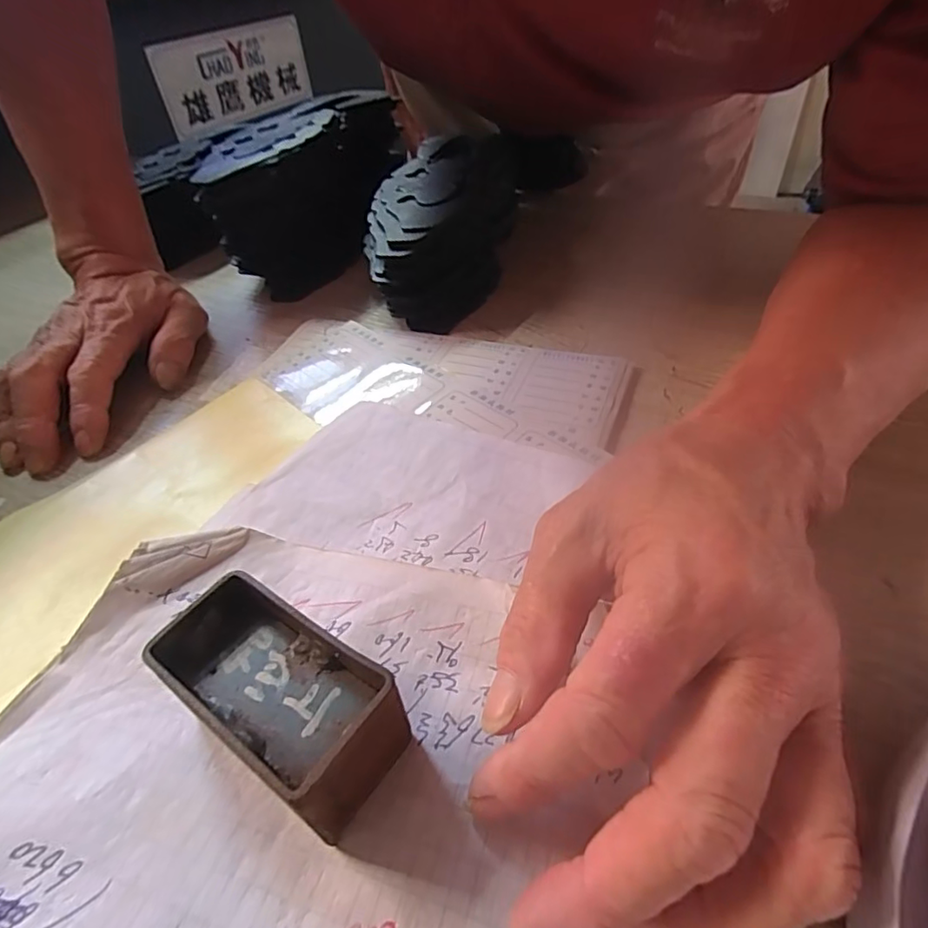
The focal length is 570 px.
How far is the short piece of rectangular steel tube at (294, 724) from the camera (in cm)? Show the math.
Opposite edges: (192, 602), (378, 785)
Physical size ≈ 7.5 cm
Size in the image = √((378 - 192)² + (785 - 602)²) = 261 px
Distance from the camera = focal length × physical size / size in the image = 570 × 7.5 / 261 = 16.4 cm
